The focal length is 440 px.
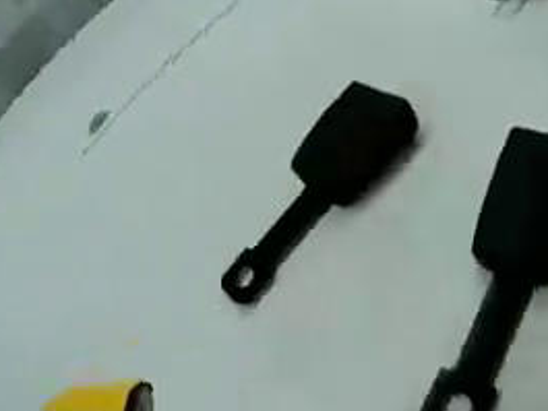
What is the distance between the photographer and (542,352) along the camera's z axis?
0.471 feet

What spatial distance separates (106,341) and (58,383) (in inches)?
2.40

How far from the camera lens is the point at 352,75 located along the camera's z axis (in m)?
0.29

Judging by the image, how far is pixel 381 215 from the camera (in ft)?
0.71

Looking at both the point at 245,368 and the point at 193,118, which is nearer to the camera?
the point at 245,368

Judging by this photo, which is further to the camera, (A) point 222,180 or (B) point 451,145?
(A) point 222,180

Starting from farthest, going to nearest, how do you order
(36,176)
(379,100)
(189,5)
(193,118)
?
(189,5) → (36,176) → (193,118) → (379,100)

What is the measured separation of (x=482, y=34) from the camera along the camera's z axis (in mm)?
254

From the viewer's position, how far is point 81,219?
0.36 m

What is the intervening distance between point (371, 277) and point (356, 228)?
0.03 metres

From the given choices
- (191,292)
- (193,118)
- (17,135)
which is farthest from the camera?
(17,135)

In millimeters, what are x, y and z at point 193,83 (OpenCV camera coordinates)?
(-78, -110, 392)

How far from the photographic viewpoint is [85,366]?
0.27 m

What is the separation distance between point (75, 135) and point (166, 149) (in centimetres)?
19.6

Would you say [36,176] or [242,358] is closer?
[242,358]

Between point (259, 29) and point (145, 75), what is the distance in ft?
0.49

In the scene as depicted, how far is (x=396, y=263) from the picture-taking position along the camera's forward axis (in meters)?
0.20

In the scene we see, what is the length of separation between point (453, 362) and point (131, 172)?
292 mm

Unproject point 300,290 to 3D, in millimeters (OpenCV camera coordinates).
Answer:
(13, 43, 218)

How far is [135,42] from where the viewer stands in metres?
0.55

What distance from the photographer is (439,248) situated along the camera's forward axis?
0.628 feet

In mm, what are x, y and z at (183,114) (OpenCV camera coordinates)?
(-81, -76, 369)

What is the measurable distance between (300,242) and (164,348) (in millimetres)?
103
